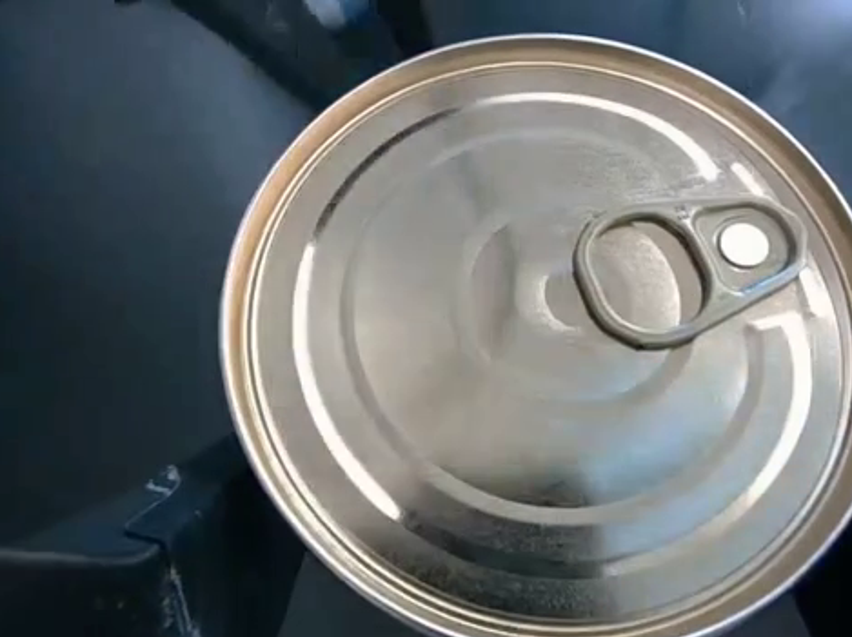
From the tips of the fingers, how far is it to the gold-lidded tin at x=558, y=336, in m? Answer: around 0.035 m
